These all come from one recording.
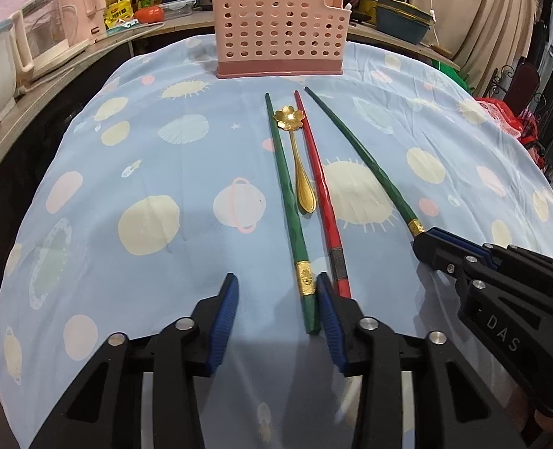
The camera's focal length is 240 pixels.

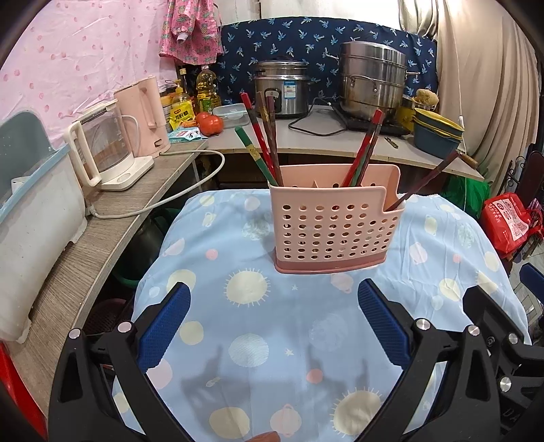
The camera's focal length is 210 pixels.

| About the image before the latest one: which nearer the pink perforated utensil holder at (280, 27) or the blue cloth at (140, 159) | The blue cloth |
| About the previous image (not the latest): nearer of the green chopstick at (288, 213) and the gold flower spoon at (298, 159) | The green chopstick |
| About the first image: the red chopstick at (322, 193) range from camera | 0.16 m |
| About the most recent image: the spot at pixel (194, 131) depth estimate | 0.65 m |
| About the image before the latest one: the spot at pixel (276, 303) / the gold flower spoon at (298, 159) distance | 0.11 m |
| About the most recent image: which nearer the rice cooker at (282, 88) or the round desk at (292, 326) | The round desk |
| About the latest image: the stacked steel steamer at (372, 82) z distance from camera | 0.56 m |
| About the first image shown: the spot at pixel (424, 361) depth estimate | 0.06 m |
